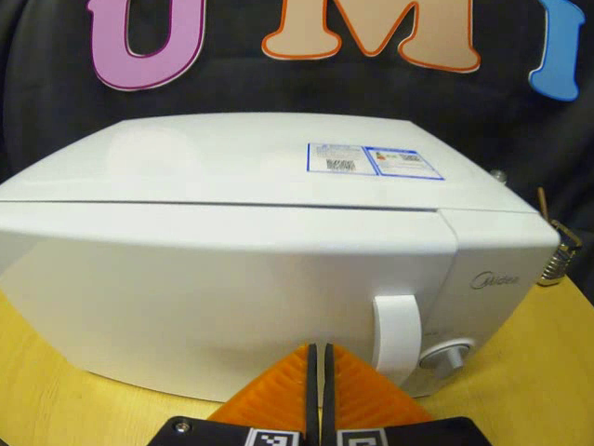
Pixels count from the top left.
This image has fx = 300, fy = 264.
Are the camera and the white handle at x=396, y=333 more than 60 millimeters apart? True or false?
true
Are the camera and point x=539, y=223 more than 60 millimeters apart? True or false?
true
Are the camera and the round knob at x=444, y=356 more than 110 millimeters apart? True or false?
true
